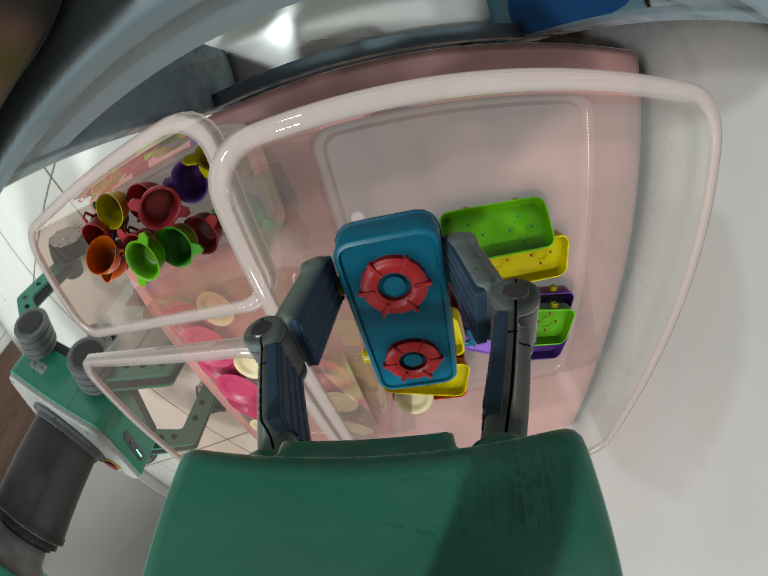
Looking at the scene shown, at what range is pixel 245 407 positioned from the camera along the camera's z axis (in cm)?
44.0

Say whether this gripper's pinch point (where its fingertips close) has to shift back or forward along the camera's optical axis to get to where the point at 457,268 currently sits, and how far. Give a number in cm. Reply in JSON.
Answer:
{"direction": "back", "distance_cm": 1.9}

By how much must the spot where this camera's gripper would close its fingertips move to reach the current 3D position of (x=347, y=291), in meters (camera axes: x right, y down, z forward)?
(-0.017, 0.004, 0.001)

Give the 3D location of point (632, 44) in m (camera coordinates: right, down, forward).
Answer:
(0.227, -0.222, 0.167)

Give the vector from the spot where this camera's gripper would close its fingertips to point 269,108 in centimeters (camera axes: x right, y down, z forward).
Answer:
(-9.2, -13.7, 8.5)

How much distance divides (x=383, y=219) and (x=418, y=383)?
0.289ft

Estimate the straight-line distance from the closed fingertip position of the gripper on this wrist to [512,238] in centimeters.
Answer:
16.5

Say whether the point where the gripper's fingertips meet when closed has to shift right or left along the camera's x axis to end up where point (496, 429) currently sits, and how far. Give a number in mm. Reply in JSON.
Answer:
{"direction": "right", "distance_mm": 22}

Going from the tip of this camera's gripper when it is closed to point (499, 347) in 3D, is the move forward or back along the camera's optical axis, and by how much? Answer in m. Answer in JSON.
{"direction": "back", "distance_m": 0.054}

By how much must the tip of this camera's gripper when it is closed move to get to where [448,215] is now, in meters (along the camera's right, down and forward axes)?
(0.050, -0.056, 0.127)

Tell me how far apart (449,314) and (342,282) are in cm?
4.7

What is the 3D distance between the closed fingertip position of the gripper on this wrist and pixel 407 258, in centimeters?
1.5

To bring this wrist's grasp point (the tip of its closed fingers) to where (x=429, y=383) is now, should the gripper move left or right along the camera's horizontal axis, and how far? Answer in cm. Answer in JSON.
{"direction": "right", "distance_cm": 2.1}

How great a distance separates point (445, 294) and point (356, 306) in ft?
0.122

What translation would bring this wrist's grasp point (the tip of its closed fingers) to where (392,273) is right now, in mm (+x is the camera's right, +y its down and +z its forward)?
(1, -3, -3)

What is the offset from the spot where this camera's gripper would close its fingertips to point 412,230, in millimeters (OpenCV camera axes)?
(8, -18, -15)

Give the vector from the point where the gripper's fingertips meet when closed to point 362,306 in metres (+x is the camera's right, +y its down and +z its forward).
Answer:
(-0.012, 0.011, 0.007)

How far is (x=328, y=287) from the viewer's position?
12.6 cm

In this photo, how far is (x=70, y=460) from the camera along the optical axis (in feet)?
1.045

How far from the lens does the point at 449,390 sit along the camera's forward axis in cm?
34.4
